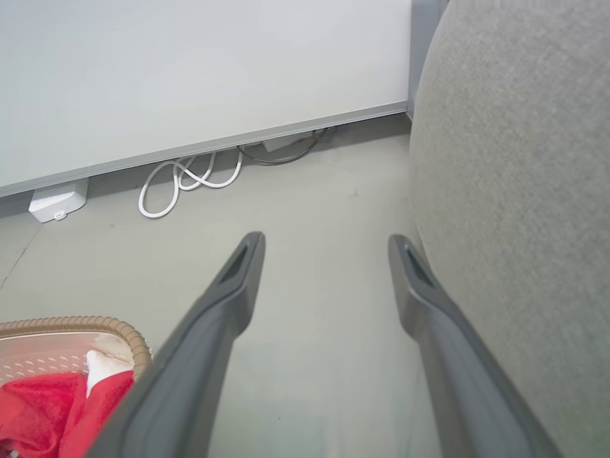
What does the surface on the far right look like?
It is a speckled grey, fabric-like surface with a curved edge.
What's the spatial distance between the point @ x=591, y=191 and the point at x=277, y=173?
0.529 metres
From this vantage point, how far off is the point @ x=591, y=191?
0.088 metres
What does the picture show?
Two grey gripper fingers reach over a pale grey floor, with a white panel and cables ahead, a basket holding red and white fabric at lower left, and a rounded grey object on the right.
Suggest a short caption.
Gripper above a grey floor
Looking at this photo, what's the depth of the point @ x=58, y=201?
0.609 metres
